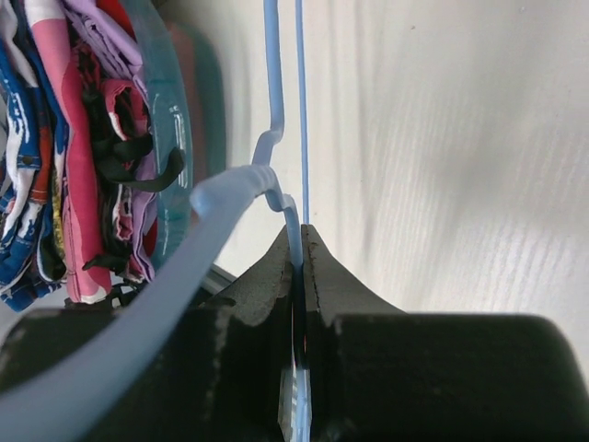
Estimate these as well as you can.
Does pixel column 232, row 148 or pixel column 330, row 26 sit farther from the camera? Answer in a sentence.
Of pixel column 232, row 148 and pixel column 330, row 26, the more distant from the viewpoint is pixel column 232, row 148.

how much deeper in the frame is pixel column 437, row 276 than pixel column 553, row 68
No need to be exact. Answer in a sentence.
Subtracting the depth of pixel column 553, row 68 from that of pixel column 437, row 276 gives 6 cm.

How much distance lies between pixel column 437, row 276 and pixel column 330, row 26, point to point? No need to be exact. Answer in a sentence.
The distance of pixel column 437, row 276 from pixel column 330, row 26 is about 18 cm.

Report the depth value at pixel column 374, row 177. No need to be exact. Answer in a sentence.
From the viewpoint of this photo, pixel column 374, row 177 is 24 cm away.

